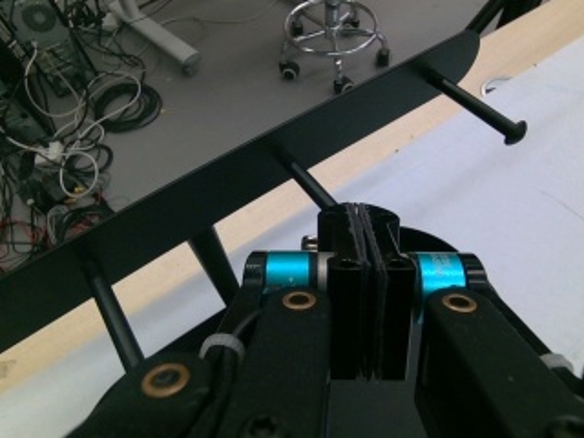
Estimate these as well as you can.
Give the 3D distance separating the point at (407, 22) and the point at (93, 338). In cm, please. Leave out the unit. 167.7
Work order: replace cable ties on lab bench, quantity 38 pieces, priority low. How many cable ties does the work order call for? The work order calls for 38 pieces.
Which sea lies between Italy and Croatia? The Adriatic Sea
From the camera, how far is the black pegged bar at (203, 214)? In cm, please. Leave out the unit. 12.6
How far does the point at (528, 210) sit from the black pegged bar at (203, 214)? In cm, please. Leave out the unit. 29.8
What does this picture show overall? A black robotic gripper with bright blue parts is in front of a long black bar with pegs, with a workbench, a stool base and tangled cables around it.
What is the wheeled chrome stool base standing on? The wheeled chrome stool base is standing on the grey floor.
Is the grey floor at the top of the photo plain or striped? Plain
